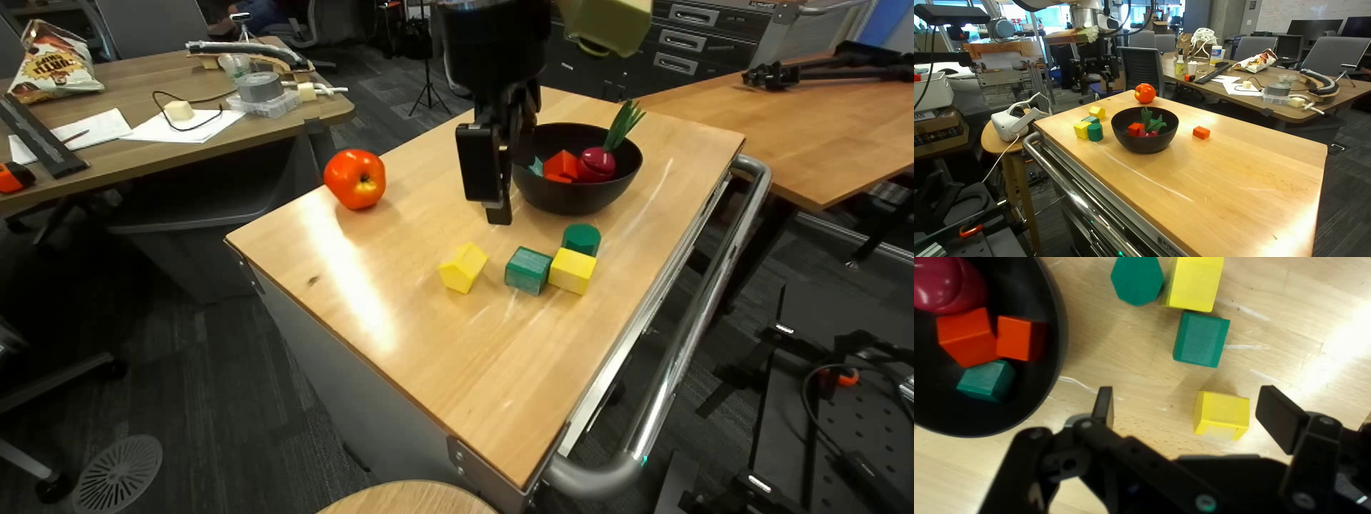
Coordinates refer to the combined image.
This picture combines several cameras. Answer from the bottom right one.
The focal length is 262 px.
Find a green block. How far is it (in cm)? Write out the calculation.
Pixel: (987, 380)
Edges: (977, 398), (996, 360)
Size in pixels = √((996 - 977)² + (398 - 360)²) = 42 px
Real size ≈ 3.7 cm
Distance from the camera = focal length × real size / size in pixels = 262 × 3.7 / 42 = 23.1 cm
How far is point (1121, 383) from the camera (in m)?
0.256
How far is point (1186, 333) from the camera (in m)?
0.211
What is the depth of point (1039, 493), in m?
0.081
